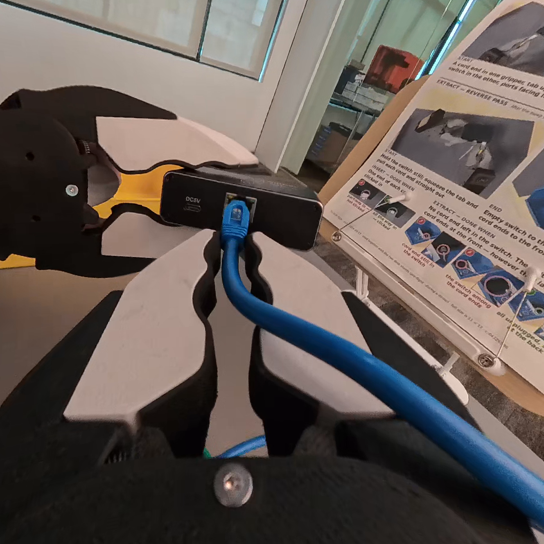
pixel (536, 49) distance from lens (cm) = 35.0
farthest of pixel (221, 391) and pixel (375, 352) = pixel (221, 391)
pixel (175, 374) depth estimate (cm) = 7.1
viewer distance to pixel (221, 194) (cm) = 16.8
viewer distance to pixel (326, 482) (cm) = 5.3
